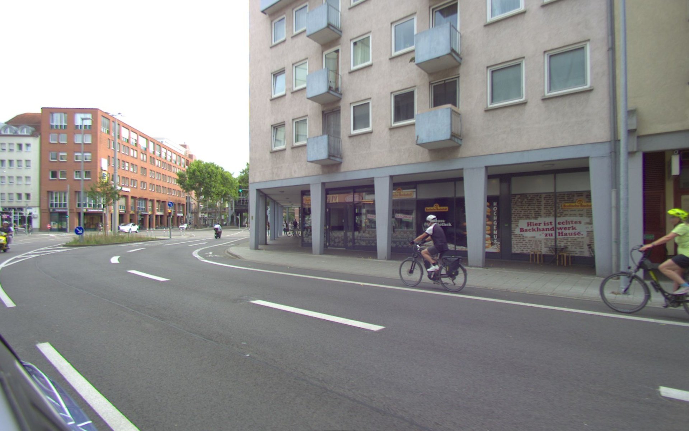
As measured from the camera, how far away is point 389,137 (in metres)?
14.5

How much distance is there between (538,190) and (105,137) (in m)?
76.8

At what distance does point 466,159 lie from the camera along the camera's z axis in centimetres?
1250

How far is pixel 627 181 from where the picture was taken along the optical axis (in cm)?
965

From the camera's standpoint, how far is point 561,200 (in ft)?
43.3

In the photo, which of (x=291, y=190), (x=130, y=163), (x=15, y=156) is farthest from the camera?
(x=130, y=163)

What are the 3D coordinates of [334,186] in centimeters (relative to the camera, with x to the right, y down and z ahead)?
(-26, -151, 2020)

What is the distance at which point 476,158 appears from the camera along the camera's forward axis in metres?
12.3

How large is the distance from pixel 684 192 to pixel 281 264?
1365cm

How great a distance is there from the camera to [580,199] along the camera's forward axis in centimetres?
1284

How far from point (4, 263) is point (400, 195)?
1616 cm

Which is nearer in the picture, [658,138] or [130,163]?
[658,138]

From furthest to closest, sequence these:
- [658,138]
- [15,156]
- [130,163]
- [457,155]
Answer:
[130,163] → [15,156] → [457,155] → [658,138]

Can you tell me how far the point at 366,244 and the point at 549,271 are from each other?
938 centimetres

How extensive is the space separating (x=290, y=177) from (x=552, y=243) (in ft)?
39.2

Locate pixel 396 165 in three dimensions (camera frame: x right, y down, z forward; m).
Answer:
(2.28, -1.90, 14.32)

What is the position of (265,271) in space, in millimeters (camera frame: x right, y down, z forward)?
(-2430, 1816, 11759)

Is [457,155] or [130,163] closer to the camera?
[457,155]

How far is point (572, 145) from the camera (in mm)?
10498

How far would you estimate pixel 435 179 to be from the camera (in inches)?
646

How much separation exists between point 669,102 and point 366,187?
12.1m

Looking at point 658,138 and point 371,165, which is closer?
point 658,138

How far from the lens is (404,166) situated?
14045 mm
